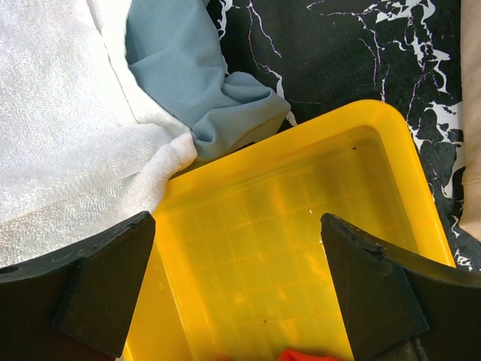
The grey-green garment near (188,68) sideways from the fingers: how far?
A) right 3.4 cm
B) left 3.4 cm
B
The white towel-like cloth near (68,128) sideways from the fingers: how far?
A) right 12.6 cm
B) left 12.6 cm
B
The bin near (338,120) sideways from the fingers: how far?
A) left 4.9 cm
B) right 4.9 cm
B
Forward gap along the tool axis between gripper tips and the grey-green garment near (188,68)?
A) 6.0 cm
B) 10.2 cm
B
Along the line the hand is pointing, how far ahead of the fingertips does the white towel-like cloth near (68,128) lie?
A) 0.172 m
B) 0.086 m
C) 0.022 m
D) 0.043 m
B
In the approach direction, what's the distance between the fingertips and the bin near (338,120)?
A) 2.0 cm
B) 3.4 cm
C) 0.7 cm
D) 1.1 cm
B
